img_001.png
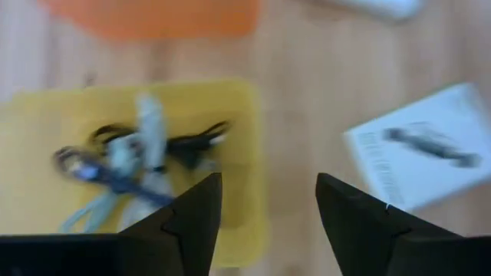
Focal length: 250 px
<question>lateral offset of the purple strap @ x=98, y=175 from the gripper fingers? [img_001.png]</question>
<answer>13.3 cm left</answer>
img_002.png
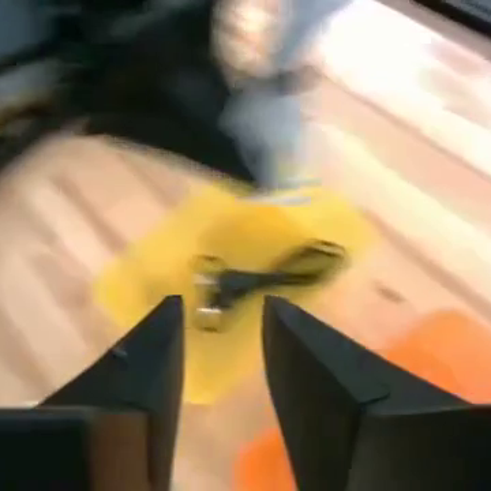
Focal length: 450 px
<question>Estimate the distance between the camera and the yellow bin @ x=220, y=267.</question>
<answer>40.2 cm</answer>
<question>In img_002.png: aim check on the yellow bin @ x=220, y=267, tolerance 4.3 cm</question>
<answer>no</answer>
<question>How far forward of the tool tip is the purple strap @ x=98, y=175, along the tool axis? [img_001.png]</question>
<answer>8.3 cm</answer>
